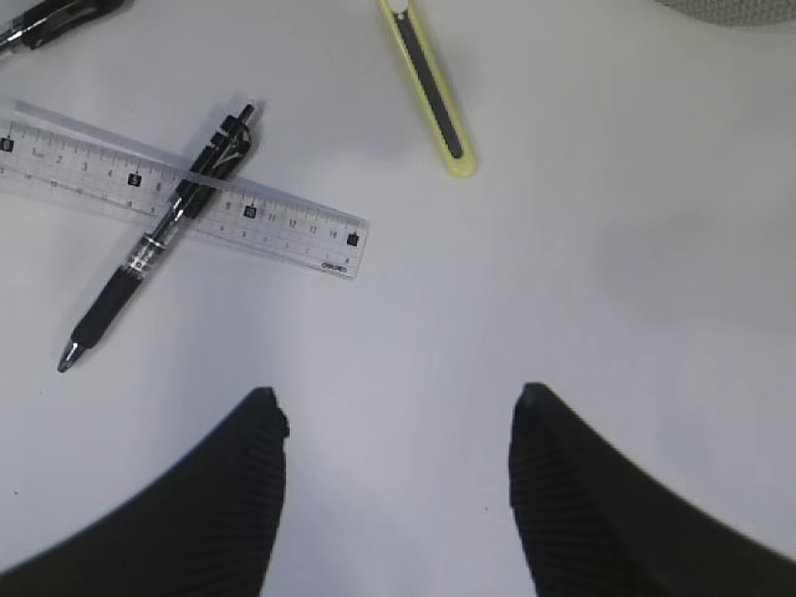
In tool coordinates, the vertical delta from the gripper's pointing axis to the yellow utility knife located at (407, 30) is 0.06 meters up.
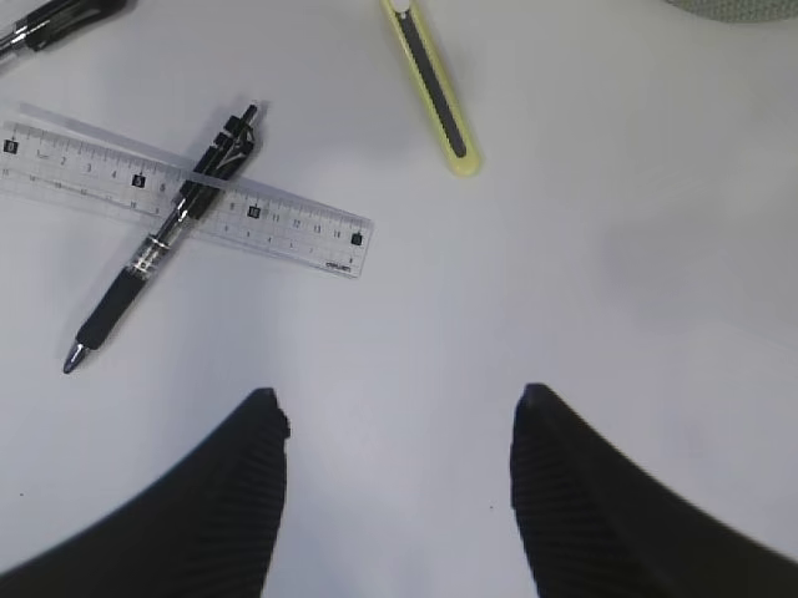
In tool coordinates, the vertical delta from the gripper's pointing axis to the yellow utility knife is 0.04 meters up.
